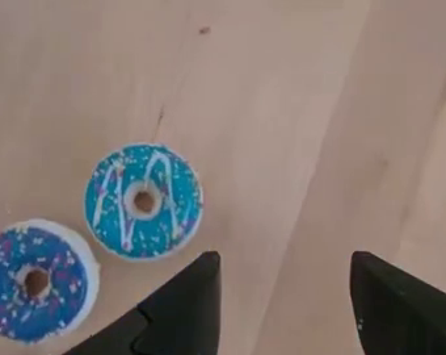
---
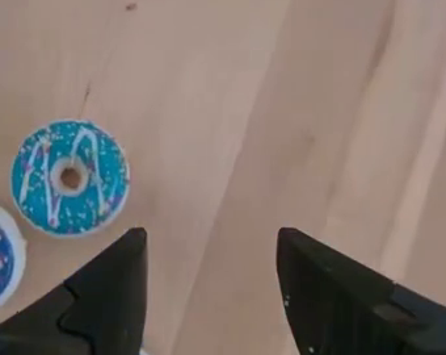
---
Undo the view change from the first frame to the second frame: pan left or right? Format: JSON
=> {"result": "left"}
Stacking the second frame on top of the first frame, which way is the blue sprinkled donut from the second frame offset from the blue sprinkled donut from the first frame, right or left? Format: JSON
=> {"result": "left"}
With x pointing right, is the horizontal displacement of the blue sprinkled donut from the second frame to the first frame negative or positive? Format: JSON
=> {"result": "positive"}
